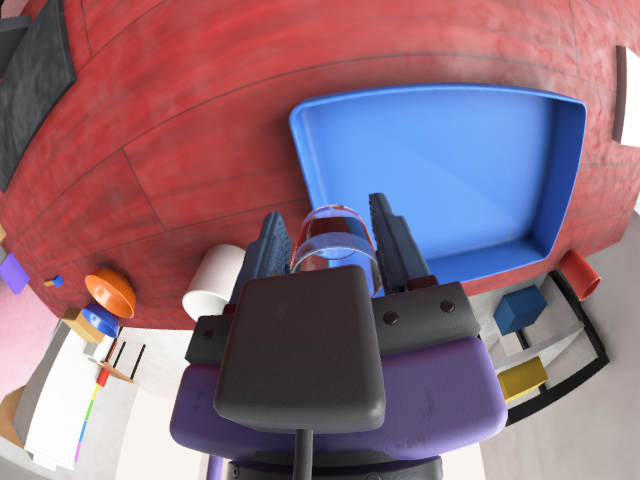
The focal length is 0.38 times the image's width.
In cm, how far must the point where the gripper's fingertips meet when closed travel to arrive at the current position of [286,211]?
14.0

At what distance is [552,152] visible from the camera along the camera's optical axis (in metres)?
0.21

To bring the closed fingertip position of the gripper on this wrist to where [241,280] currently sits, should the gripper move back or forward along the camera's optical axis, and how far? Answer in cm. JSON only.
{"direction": "back", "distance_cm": 5.1}

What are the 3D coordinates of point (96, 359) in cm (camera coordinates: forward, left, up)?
(155.2, 236.9, -126.6)

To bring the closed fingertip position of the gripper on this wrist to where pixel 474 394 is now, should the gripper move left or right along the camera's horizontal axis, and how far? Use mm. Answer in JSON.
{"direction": "right", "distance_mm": 32}

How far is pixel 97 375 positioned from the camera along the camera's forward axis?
5.411 feet

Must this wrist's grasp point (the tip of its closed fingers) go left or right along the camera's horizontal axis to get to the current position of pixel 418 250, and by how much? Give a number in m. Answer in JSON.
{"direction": "right", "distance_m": 0.037}

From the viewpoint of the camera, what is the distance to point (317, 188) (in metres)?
0.25

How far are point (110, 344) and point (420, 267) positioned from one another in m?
3.16

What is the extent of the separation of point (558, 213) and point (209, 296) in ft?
1.71

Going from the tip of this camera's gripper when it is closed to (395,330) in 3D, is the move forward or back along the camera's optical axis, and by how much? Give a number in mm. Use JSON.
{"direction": "back", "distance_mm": 96}

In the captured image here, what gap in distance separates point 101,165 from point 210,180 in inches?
7.44

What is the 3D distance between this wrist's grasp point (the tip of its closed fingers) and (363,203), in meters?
0.13

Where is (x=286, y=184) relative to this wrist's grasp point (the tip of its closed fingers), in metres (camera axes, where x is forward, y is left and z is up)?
(0.109, 0.043, 0.050)

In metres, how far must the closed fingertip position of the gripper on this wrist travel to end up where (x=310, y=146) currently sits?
0.11

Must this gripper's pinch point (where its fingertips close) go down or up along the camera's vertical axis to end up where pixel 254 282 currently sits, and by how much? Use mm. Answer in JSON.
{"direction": "down", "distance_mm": 24}

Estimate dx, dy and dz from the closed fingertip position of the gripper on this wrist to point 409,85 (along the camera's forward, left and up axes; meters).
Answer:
(0.006, -0.070, 0.116)

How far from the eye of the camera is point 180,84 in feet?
0.62

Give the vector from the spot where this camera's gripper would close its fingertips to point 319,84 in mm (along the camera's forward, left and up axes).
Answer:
(42, 5, 136)

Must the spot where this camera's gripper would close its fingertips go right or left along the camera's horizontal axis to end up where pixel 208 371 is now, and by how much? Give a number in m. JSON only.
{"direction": "left", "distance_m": 0.039}
